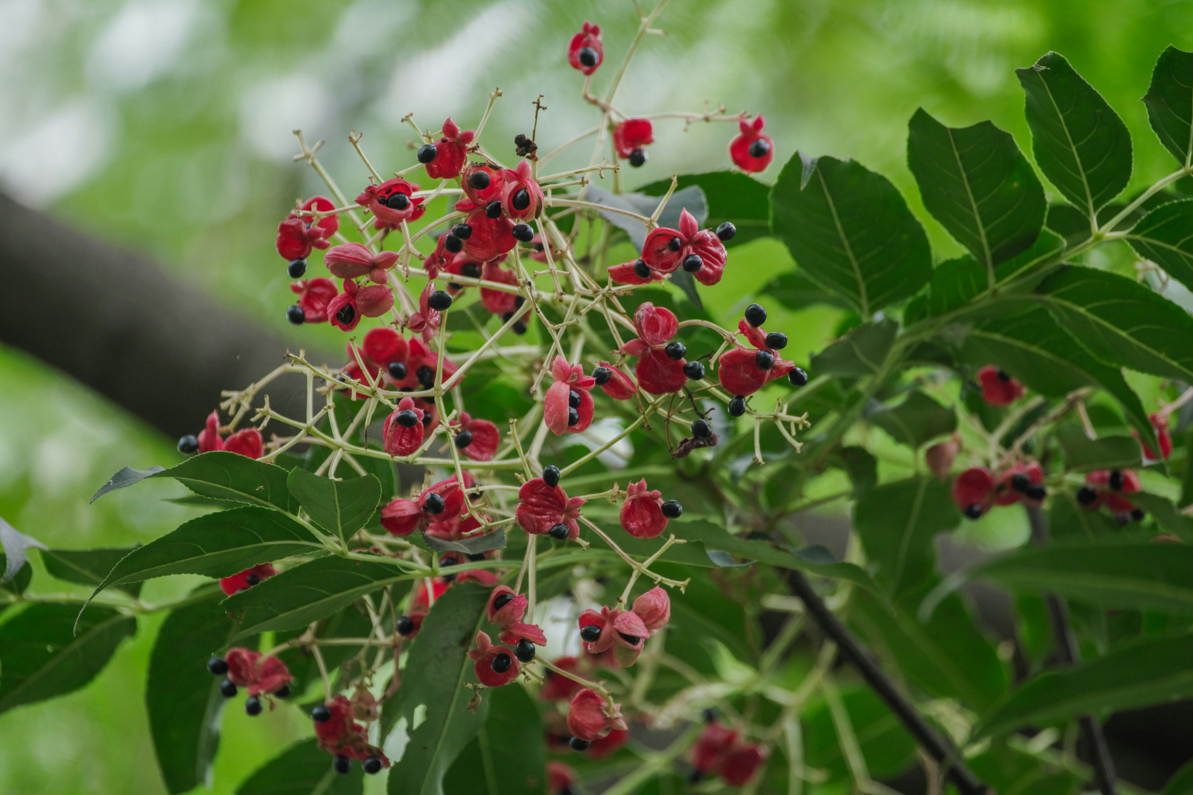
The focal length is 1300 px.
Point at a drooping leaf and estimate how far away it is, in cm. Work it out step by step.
Pixel: (312, 594)
Edges: (230, 613), (402, 570)
Size in the image = √((402 − 230)² + (613 − 570)²) = 177 px
True size ≈ 3.9 cm
Distance = focal length × true size / size in the image = 1300 × 3.9 / 177 = 28.6 cm
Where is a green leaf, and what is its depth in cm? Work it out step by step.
Pixel: (216, 547)
Edges: (92, 595), (304, 528)
Size in the image = √((304 − 92)² + (595 − 528)²) = 222 px
True size ≈ 4.6 cm
Distance = focal length × true size / size in the image = 1300 × 4.6 / 222 = 26.9 cm
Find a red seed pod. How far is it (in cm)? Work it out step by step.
Pixel: (546, 508)
Edges: (518, 497), (579, 524)
Size in the image = √((579 − 518)² + (524 − 497)²) = 67 px
True size ≈ 1.3 cm
Distance = focal length × true size / size in the image = 1300 × 1.3 / 67 = 25.2 cm
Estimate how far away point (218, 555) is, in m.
0.273
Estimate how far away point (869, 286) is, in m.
0.331
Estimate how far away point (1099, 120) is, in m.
0.301
